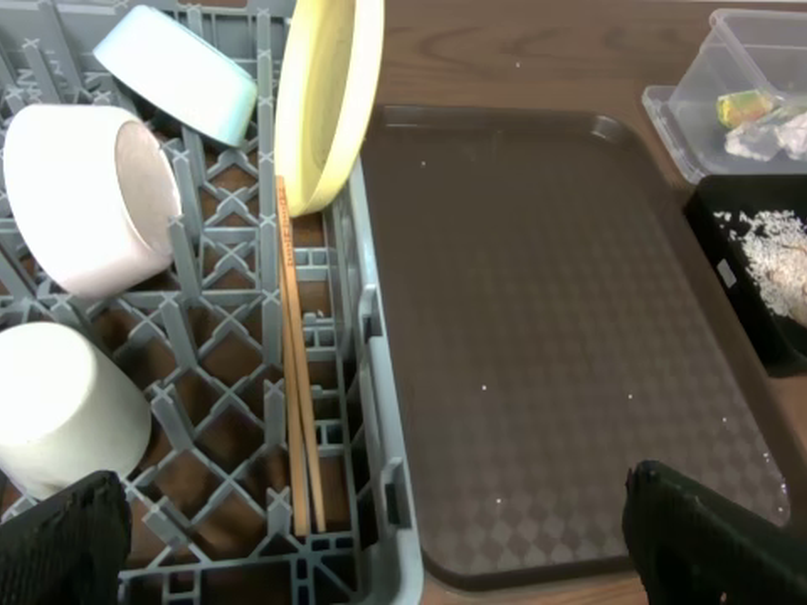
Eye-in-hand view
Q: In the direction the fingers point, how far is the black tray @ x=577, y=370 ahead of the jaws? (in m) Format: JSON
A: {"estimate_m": 0.271}
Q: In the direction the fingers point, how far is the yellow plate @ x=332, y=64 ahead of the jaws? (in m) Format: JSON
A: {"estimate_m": 0.371}
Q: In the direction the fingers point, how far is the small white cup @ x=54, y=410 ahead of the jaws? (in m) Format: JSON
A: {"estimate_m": 0.121}
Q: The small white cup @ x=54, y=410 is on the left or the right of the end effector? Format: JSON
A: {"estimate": "left"}
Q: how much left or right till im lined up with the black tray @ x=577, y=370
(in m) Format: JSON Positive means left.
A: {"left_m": -0.155}
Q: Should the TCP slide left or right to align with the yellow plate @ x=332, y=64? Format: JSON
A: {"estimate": "left"}
